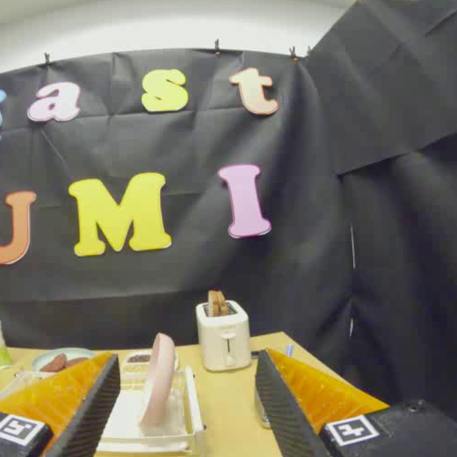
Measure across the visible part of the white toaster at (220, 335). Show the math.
Physical span ~ 13.1 cm
Edges: (198, 338), (249, 333)
Span in pixels = sqrt((249 - 198)**2 + (338 - 333)**2) = 51 px
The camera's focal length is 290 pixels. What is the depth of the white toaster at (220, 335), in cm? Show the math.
Depth = focal length * physical span / span in pixels = 290 * 13.1 / 51 = 74.5 cm
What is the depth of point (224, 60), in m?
1.12
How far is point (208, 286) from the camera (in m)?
1.05
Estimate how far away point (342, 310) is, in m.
1.09
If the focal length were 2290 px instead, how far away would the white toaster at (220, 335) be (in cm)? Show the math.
Depth = focal length * physical span / span in pixels = 2290 * 13.1 / 51 = 588.2 cm
